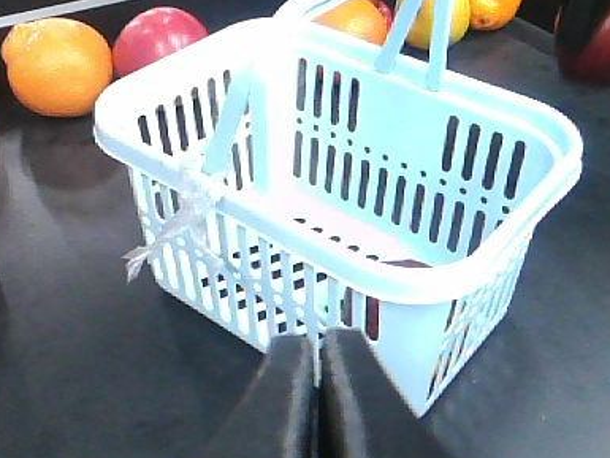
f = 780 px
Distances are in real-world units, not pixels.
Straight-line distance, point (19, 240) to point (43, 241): 1.9 cm.
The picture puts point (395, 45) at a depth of 52.9 cm.
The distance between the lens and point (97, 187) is 67.8 cm.
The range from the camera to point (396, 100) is 55.1 cm.
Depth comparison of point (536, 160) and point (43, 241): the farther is point (43, 241).
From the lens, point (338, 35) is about 56.7 cm away.
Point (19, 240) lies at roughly 62.5 cm from the camera.
